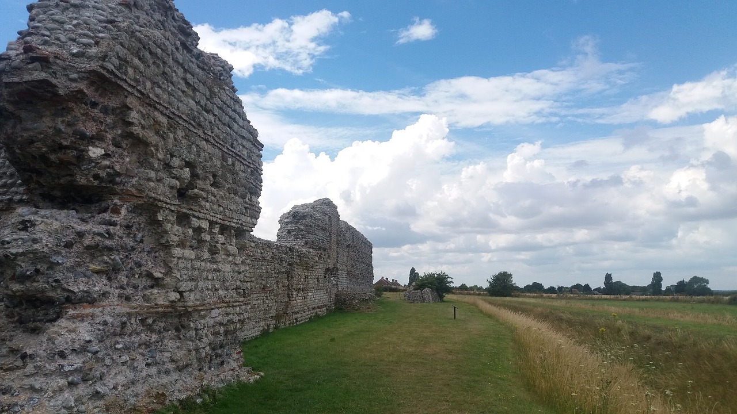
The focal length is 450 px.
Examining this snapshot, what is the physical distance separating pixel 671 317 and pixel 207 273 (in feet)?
78.3

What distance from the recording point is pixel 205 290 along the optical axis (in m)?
6.47

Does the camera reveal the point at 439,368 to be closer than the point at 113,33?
No

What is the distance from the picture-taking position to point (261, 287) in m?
13.2

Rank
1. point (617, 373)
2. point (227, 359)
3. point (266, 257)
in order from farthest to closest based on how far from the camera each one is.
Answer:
point (266, 257), point (617, 373), point (227, 359)

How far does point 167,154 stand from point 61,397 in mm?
3025

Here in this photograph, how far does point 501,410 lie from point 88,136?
22.2 ft

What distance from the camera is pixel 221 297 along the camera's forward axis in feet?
22.6

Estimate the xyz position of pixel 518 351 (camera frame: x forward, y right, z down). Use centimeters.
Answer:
(1207, 405, 391)

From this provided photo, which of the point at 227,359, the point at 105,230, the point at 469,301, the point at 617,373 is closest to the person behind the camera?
the point at 105,230

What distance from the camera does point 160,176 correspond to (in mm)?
5660

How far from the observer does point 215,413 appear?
222 inches

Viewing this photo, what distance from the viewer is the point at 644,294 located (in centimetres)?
6025

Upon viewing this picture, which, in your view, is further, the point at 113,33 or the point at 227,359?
the point at 227,359

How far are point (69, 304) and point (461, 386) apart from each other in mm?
6400

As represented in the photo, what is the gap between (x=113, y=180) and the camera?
505cm

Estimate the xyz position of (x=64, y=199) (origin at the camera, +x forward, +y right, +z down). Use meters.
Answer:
(5.04, -3.42, -0.08)

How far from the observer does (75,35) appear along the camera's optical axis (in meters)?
4.90

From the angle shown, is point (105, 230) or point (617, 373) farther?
point (617, 373)

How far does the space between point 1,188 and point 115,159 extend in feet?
5.09

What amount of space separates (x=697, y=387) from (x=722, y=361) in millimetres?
1421

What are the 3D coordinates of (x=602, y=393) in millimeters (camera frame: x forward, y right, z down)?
(6844, 3580, 2849)

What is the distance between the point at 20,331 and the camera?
434 centimetres
